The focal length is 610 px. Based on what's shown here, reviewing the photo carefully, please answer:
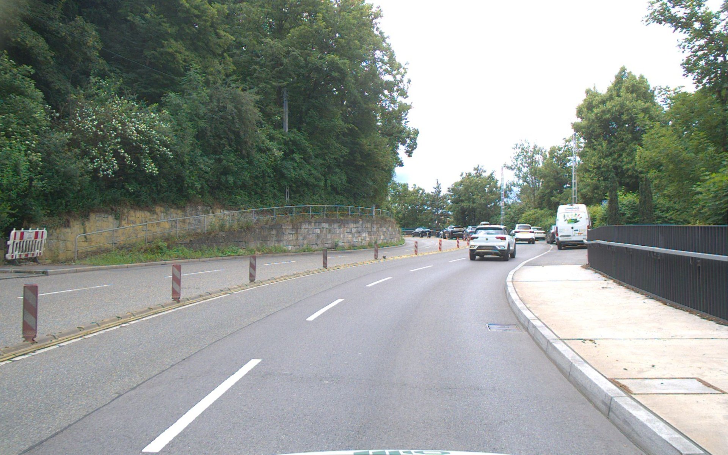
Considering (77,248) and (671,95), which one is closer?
(671,95)

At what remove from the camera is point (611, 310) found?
10040 mm

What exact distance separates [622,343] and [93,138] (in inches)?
802

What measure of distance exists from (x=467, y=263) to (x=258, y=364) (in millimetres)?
19420

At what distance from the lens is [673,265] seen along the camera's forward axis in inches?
425

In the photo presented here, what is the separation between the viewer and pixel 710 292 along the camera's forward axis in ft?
30.5

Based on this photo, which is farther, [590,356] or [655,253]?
[655,253]

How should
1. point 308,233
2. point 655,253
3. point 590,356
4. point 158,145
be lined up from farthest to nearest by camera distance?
point 308,233
point 158,145
point 655,253
point 590,356

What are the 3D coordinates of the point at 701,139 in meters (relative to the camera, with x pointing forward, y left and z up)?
(15.65, -8.47, 2.06)

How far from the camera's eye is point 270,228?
32.0 meters

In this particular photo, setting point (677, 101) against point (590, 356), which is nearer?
point (590, 356)

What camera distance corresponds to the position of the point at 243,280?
17.1 m

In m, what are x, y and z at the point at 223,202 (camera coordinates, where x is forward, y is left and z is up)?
(31.17, 7.47, 1.02)

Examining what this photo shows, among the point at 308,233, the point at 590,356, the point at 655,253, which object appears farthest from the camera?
the point at 308,233

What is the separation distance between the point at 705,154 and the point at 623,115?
3976 centimetres

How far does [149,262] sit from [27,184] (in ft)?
15.9

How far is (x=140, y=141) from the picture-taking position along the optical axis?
941 inches

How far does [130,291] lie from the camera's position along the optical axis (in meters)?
13.5

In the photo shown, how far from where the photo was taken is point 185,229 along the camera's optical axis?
92.8ft

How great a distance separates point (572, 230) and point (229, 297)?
28.4 metres

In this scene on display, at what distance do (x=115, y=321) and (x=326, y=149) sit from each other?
34163 millimetres

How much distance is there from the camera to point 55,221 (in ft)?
69.5

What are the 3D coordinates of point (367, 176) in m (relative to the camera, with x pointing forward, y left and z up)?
(48.28, 0.19, 3.52)
